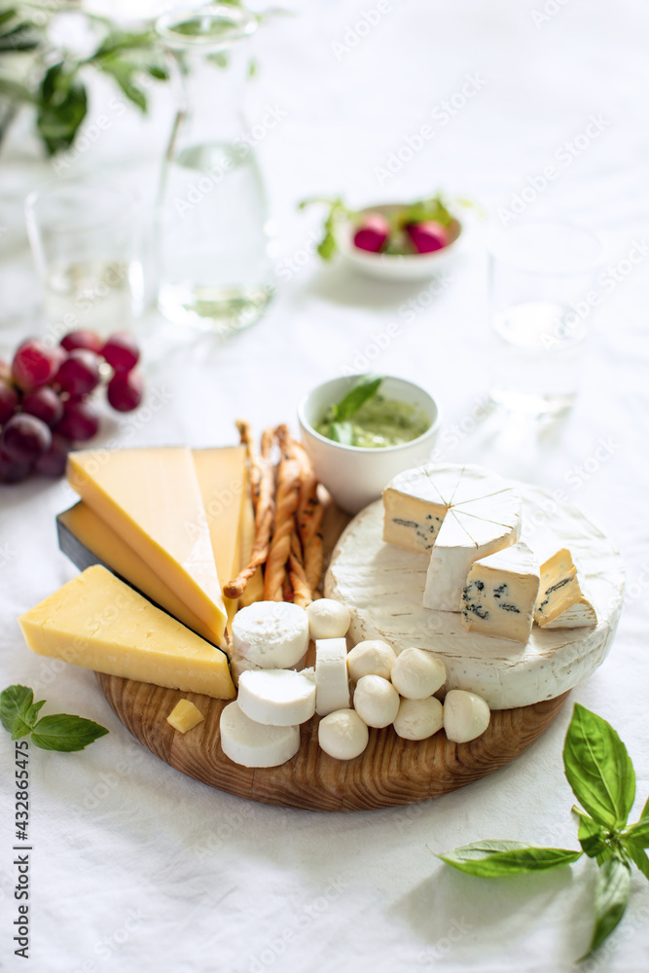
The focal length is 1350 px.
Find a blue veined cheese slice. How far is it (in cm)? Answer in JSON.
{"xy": [438, 498], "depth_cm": 73.6}
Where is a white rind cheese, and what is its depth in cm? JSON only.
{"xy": [445, 635], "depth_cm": 70.7}
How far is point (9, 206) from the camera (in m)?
1.182
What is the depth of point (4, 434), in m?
0.873
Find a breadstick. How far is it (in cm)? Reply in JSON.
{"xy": [283, 519], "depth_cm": 80.2}
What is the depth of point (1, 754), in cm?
72.1
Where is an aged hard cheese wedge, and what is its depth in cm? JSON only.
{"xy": [124, 636], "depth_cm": 72.2}
